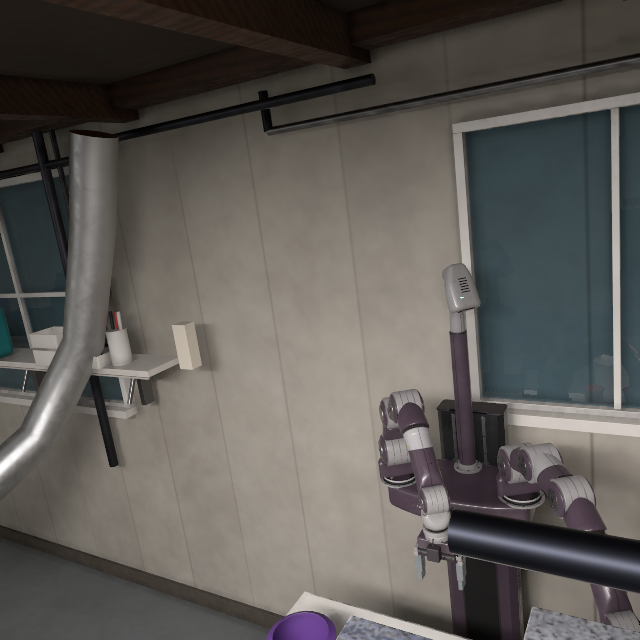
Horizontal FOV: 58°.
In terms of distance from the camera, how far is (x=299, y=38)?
152.8cm

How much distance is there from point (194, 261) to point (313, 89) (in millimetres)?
966

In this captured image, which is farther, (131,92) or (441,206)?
(131,92)

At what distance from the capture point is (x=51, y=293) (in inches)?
119.76

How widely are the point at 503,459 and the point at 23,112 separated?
196.8cm

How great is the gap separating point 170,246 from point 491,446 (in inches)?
63.29

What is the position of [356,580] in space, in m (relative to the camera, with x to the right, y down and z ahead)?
(0.163, 1.166, 2.558)

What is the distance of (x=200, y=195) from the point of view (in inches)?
95.08

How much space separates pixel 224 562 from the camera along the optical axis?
9.761 ft

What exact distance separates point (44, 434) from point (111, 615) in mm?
1288

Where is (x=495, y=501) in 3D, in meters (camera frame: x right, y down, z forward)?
(0.508, 0.526, 1.656)

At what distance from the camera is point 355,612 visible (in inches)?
68.71

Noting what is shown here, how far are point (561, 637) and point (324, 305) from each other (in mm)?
1870

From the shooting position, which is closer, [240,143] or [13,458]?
[240,143]

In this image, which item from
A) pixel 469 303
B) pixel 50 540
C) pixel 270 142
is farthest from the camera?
pixel 50 540

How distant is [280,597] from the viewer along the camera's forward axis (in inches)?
111.60

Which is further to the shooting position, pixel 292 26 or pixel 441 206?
pixel 441 206

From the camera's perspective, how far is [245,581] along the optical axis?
293.3 cm

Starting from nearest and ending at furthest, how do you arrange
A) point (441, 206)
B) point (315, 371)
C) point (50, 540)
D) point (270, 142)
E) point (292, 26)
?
point (292, 26) < point (441, 206) < point (270, 142) < point (315, 371) < point (50, 540)

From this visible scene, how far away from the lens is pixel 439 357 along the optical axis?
2.074 m

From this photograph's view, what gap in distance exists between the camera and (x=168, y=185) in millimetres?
2487

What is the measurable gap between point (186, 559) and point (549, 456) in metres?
2.344

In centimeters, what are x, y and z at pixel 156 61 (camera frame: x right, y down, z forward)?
(-58.6, -92.7, 204.9)
